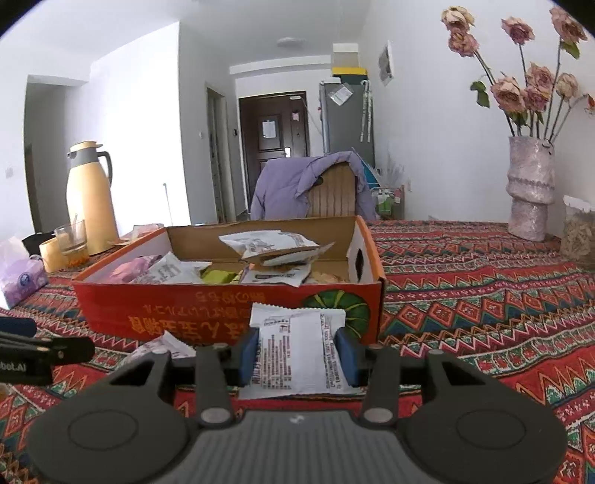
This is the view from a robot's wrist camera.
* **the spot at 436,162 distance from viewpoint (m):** 1.25
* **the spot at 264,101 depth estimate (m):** 4.07
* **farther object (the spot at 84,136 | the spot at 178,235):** spot at 84,136
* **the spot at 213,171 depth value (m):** 3.38
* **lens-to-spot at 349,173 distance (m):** 1.13
